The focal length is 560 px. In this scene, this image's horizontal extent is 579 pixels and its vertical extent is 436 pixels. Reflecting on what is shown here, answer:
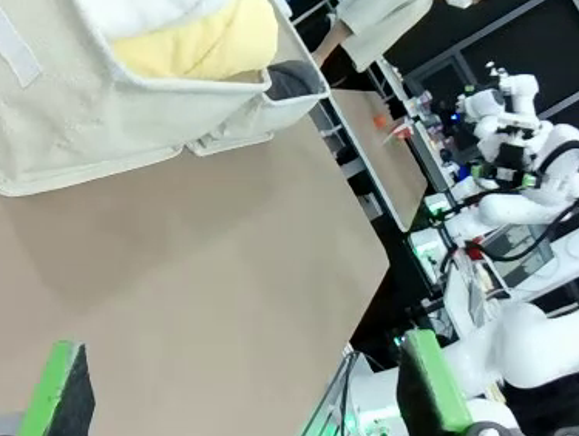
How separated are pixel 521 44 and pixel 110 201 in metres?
3.973

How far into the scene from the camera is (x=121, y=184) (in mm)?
490

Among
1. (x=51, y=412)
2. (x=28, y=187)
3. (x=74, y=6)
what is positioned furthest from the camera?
(x=28, y=187)

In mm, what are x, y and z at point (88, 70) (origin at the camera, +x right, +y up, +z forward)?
(-120, 89, 314)

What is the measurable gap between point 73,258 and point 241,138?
1.180 feet

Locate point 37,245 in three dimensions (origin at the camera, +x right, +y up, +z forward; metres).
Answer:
(-0.177, -0.020, 0.369)

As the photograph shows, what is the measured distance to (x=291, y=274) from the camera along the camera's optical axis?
71.6 cm

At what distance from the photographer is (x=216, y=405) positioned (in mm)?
465

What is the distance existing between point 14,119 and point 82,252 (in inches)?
4.63

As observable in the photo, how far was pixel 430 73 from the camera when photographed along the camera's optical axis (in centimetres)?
403.8

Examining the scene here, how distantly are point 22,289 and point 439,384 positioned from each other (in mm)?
304

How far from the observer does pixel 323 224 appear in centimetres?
91.4

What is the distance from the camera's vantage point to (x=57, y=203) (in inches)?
16.04

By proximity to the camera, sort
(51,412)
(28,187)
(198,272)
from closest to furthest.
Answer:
(51,412)
(28,187)
(198,272)

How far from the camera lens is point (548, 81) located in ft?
12.286

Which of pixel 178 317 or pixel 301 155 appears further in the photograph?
pixel 301 155

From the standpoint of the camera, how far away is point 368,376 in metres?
1.050

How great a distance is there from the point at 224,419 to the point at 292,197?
44.2cm

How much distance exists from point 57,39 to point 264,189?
0.477 m

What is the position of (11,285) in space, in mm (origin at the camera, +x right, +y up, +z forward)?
(-180, -46, 333)

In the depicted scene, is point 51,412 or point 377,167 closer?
point 51,412

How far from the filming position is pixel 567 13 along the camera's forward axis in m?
3.560

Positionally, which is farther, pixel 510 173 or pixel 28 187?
pixel 510 173
